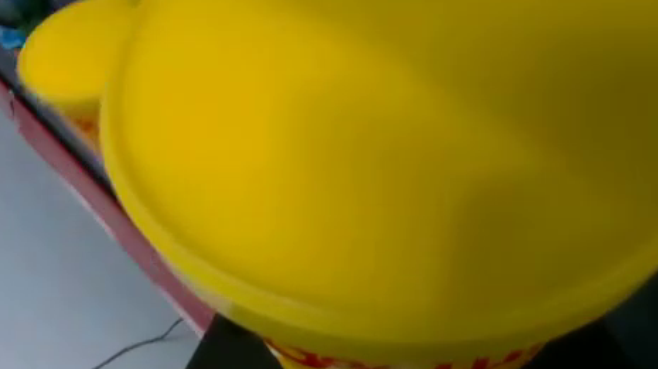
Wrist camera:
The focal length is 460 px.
- Tell me how far into the scene the spot at column 4, row 174 sits, measured from the camera. [m]
- 1.48 meters
- Which lies at the greater depth: the spot at column 60, row 57 or the spot at column 23, row 164?
- The spot at column 23, row 164
- Depth estimate for the spot at column 98, row 274, please. [m]
- 1.40 meters
